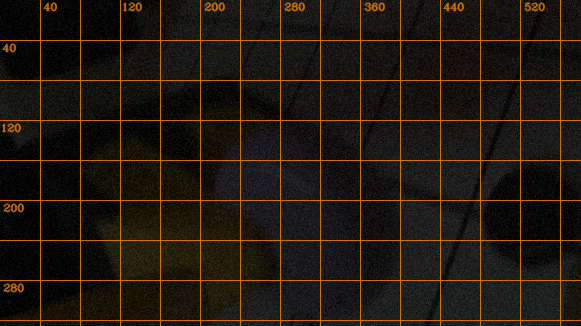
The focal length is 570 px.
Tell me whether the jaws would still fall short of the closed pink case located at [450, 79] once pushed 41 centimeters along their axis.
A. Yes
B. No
B
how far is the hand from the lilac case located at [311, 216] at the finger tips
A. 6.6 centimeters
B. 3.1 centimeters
B
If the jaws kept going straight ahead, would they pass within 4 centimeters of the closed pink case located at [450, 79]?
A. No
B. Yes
A
